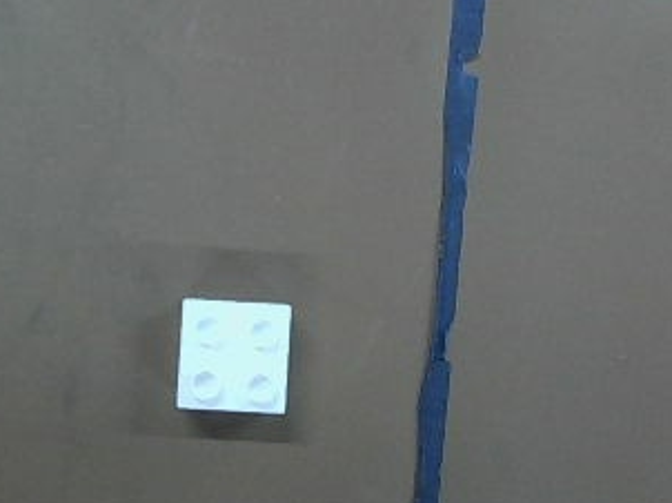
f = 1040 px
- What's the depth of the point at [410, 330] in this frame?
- ~32.8 centimetres
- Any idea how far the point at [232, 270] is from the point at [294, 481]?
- ~6.8 centimetres
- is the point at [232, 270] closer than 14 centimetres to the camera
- no
